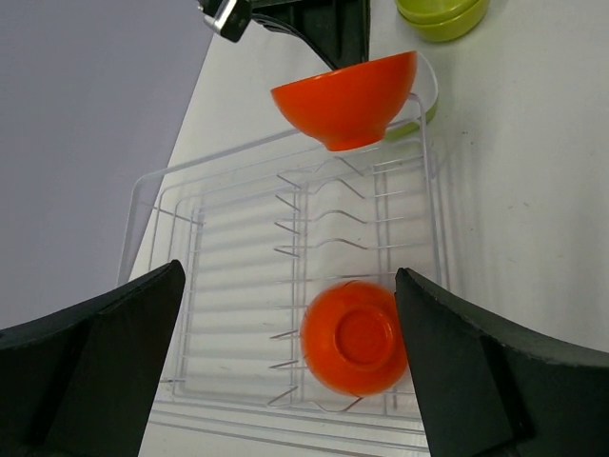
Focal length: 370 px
Quick check: is the orange bowl at pixel (345, 107) less than 4 cm wide?
[A] No
[B] Yes
A

Down or up: in the picture, where is the dish rack at pixel (273, 219) compared with the orange bowl at pixel (345, 107)?
[A] down
[B] up
A

Does the dish rack at pixel (273, 219) have to move farther from or closer to the camera to get to the orange bowl at pixel (345, 107)?
[A] closer
[B] farther
A

